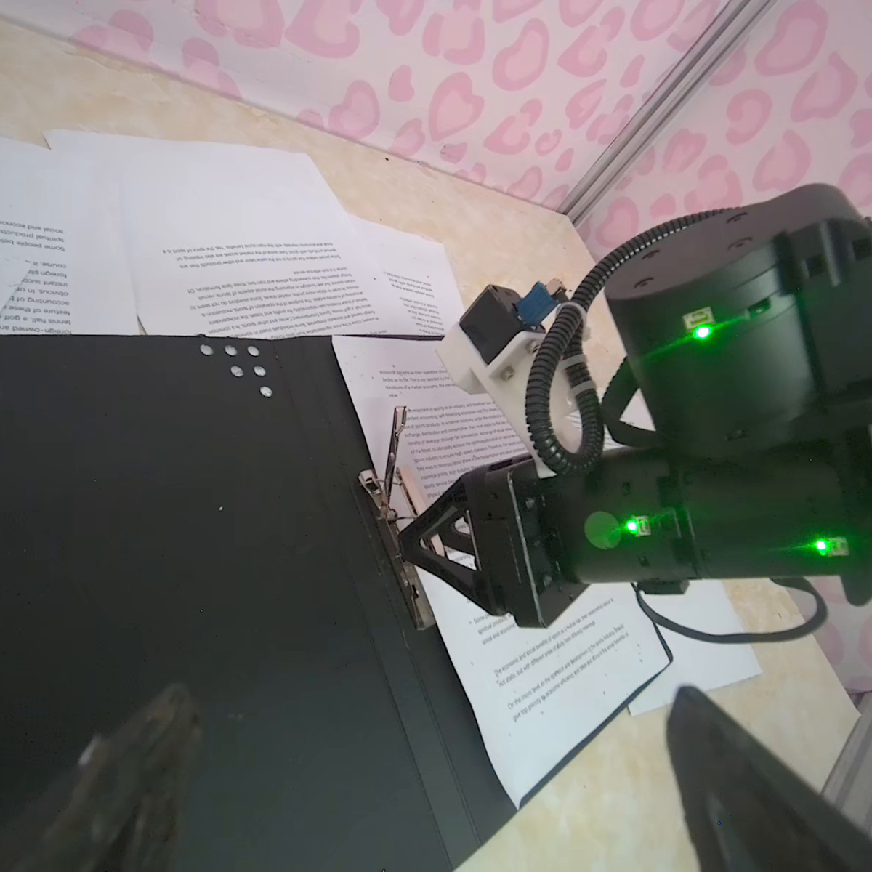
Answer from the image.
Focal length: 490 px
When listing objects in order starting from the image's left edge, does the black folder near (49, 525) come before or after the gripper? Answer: Before.
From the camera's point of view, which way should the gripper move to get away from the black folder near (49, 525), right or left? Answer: Right.
